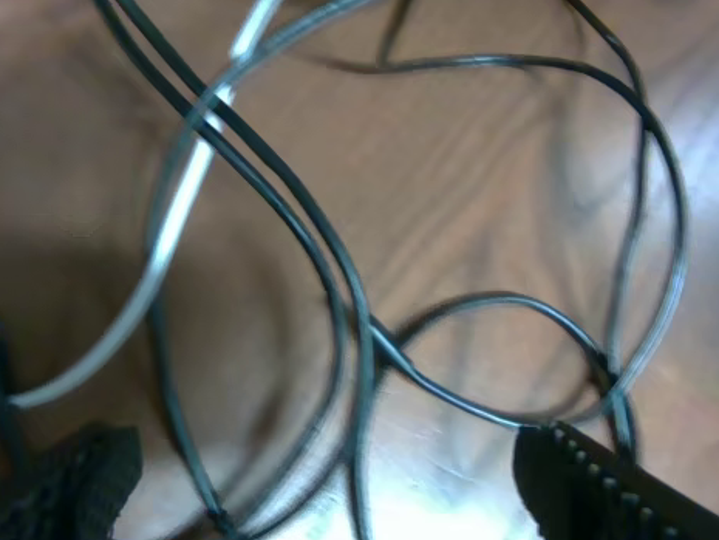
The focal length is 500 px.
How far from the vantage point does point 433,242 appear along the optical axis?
0.224 m

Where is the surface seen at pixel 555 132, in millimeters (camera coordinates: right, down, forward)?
(101, -71, 265)

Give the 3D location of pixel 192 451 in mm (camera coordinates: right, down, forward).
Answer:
(-57, 62, 168)

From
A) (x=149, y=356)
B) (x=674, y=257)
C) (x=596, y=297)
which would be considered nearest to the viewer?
(x=149, y=356)

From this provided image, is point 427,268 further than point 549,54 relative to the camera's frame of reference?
No

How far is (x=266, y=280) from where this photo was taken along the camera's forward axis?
7.59 inches

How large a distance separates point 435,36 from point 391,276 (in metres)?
0.127

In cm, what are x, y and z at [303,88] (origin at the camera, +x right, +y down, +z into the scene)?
(-2.5, -7.9, 21.9)

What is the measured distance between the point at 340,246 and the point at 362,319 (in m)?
0.030

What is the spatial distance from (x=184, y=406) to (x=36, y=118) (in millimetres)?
118

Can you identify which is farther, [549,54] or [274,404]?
[549,54]

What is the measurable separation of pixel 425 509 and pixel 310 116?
16.7cm

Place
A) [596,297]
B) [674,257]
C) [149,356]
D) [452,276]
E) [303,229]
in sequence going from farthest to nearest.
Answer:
[674,257] → [596,297] → [452,276] → [303,229] → [149,356]

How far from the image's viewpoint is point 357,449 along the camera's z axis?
189mm

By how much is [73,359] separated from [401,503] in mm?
130

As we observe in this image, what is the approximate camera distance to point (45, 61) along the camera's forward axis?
18.2 centimetres

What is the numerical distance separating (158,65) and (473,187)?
14.7cm

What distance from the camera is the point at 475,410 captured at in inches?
8.25

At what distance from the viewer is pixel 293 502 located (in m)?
0.177

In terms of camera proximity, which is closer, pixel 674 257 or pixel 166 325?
pixel 166 325

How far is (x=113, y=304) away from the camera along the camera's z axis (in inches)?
6.74

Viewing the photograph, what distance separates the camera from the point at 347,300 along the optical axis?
7.99 inches

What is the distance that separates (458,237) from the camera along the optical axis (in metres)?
0.229
